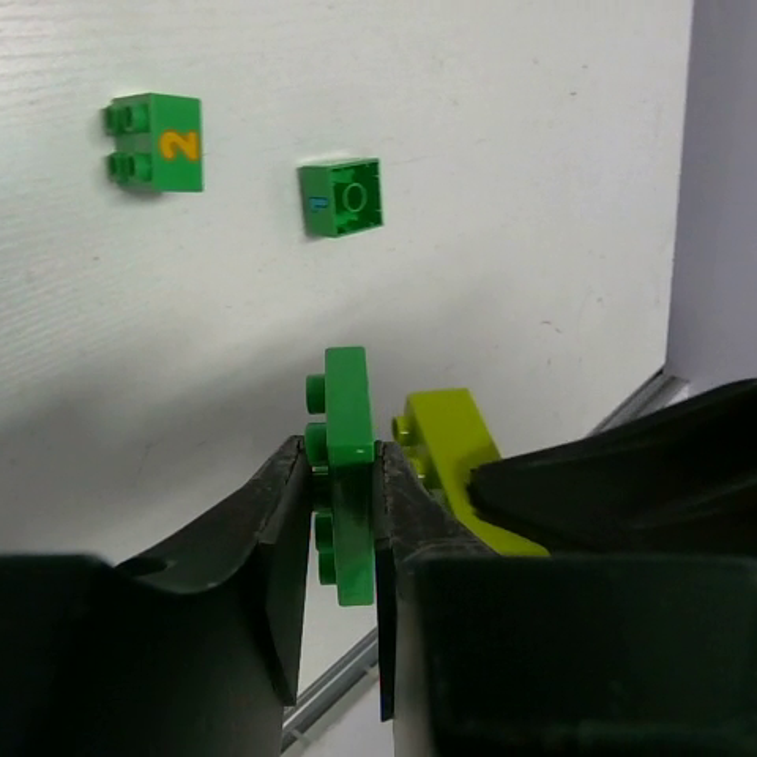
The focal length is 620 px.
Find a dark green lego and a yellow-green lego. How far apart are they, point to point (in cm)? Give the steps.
Dark green lego: at (155, 126), depth ≈ 20.7 cm
Yellow-green lego: at (443, 434), depth ≈ 17.1 cm
Offset across the image ≈ 13.6 cm
Depth offset = 20.7 - 17.1 = 3.6 cm
Straight-line distance = √(offset across the image² + depth offset²) = √(13.6² + 3.6²) = 14.1 cm
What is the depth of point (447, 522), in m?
0.092
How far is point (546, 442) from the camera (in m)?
0.529
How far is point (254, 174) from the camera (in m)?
0.271
